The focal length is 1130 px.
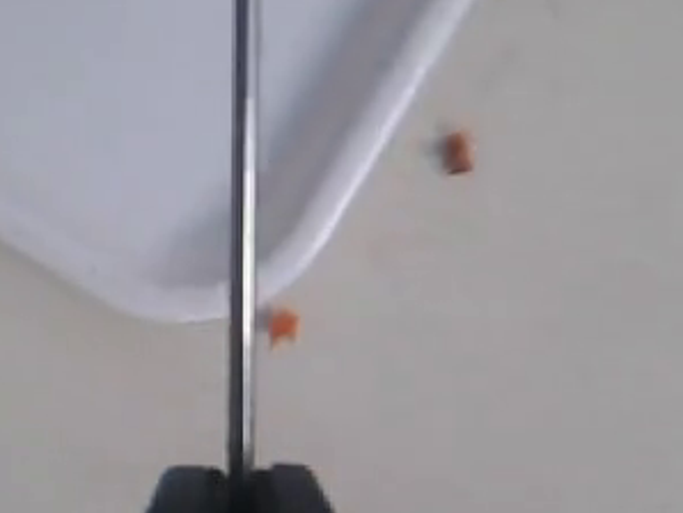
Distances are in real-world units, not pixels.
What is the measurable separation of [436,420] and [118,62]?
0.10 m

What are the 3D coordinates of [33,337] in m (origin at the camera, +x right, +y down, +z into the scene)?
(-0.063, 0.017, 0.226)

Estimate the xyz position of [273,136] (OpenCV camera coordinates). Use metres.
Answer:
(-0.013, -0.024, 0.223)

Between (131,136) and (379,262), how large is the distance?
0.06 m

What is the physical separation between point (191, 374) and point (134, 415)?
0.047ft

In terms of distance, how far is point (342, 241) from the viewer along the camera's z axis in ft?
0.74

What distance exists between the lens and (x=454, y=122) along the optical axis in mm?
224

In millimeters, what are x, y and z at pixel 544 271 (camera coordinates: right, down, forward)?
(39, 3, 224)

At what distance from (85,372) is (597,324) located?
101 millimetres

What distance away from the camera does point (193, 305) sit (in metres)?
0.22

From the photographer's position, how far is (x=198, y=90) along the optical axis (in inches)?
8.79

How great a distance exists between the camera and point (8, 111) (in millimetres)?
223

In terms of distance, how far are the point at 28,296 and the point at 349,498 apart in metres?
0.08

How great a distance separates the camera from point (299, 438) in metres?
0.23

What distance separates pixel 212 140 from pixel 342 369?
2.07 inches

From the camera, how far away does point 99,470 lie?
0.23 m

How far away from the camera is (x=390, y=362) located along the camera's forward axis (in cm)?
22.5

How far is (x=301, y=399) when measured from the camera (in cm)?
22.6
